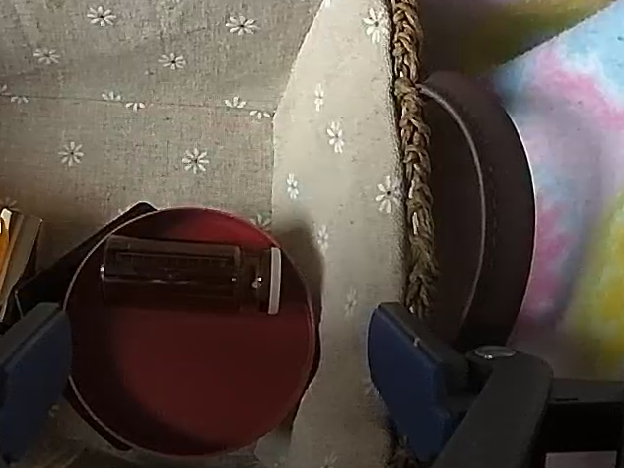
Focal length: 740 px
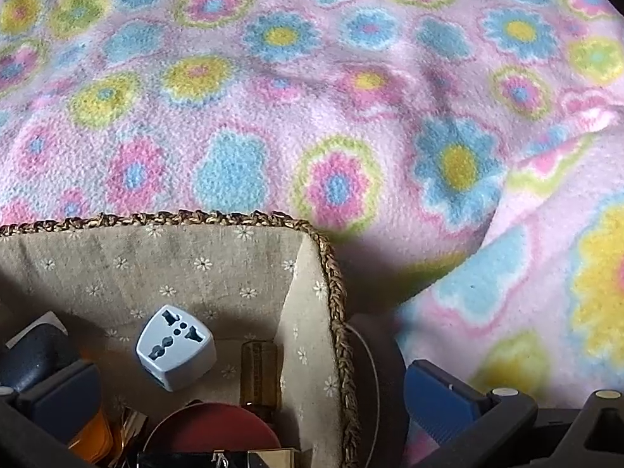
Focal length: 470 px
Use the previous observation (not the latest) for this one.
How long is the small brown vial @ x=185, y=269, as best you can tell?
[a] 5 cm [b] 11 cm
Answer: a
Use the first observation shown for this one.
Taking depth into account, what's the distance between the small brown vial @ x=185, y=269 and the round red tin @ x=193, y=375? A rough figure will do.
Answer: 3 cm
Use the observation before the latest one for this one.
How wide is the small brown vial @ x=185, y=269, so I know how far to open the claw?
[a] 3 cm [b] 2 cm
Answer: b
